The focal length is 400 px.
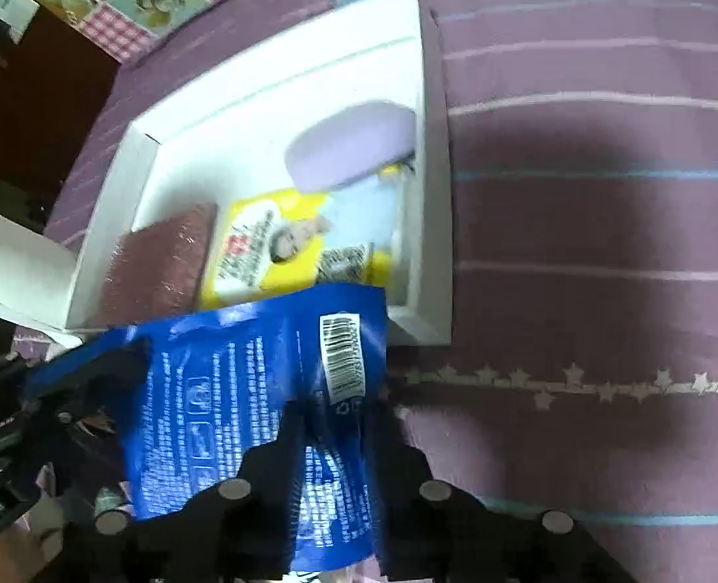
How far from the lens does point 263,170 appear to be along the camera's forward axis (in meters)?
0.235

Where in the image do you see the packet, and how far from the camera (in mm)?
(257, 405), 129 mm

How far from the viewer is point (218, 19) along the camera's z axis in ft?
1.332

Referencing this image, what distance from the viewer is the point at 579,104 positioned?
0.499 feet

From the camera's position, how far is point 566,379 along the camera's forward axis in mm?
124

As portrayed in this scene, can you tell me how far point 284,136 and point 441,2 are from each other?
14.7 centimetres

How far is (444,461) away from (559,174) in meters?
0.123

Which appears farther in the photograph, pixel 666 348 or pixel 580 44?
pixel 580 44

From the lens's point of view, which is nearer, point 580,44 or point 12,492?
point 12,492

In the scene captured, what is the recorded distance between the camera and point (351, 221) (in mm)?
160

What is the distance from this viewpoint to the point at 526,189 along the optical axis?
0.154 meters

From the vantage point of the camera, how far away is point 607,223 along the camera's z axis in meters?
0.133

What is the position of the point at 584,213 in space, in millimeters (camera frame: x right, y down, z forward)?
(89, -31, 139)

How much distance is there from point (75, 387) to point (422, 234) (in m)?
0.136

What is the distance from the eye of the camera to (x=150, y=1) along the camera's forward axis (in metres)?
0.401

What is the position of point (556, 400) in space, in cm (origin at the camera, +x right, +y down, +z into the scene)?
(6.9, 3.6, 12.4)

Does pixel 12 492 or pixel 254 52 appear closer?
pixel 12 492

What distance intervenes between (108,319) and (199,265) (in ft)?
0.289
